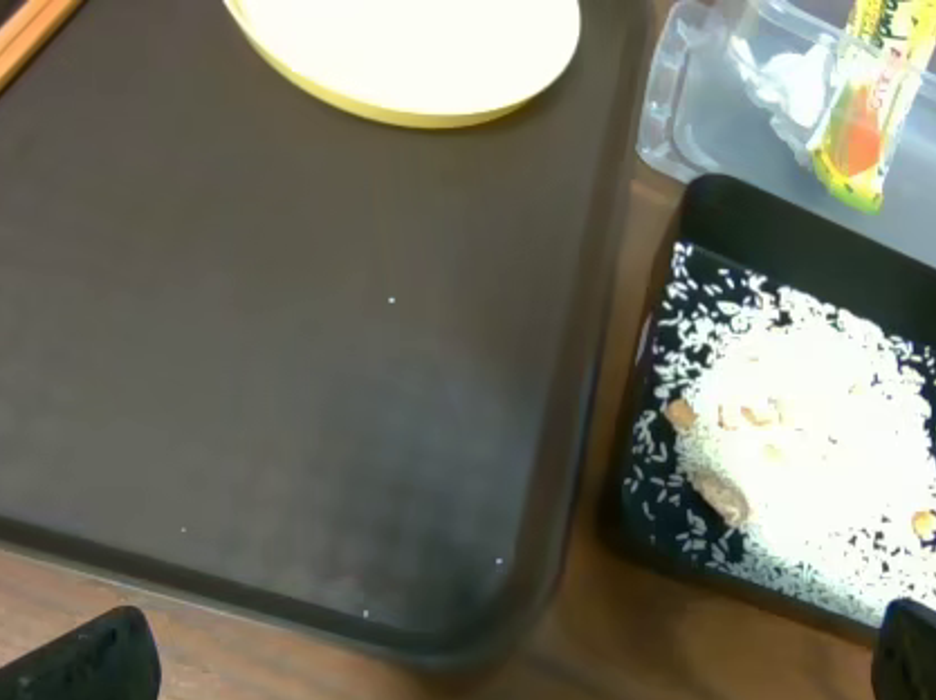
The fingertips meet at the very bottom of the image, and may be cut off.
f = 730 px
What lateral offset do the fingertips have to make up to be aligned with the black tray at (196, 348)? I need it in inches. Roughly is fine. 5 in to the left.
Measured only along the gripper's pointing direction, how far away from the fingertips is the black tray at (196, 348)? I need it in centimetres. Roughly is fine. 19 cm.
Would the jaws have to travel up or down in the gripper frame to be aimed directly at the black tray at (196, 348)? Down.
